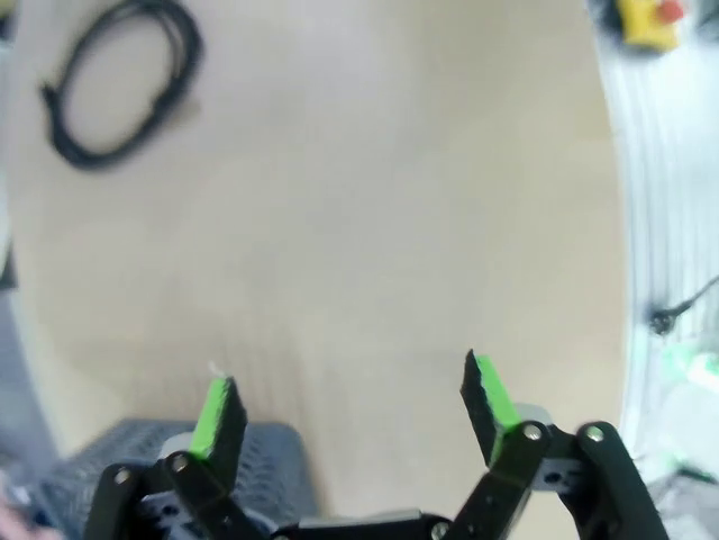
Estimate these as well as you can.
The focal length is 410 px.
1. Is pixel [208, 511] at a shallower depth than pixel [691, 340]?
Yes
